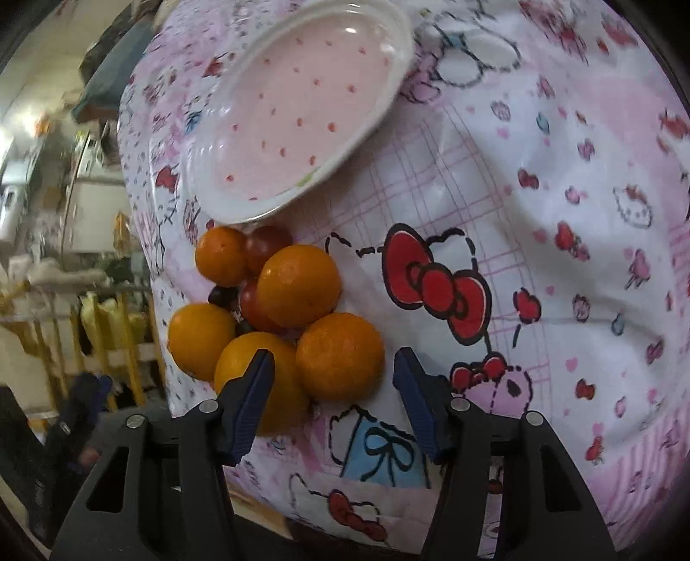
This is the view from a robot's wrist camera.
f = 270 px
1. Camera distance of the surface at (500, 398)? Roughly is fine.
From the lens, the surface at (500, 398) is about 8cm away.
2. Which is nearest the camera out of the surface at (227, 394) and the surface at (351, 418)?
Out of the surface at (227, 394) and the surface at (351, 418), closest to the camera is the surface at (227, 394).
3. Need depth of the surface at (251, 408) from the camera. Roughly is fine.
The surface at (251, 408) lies at roughly 8cm from the camera.
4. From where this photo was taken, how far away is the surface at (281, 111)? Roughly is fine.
The distance from the camera to the surface at (281, 111) is 17cm.
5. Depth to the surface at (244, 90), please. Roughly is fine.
The surface at (244, 90) sits 18cm from the camera.
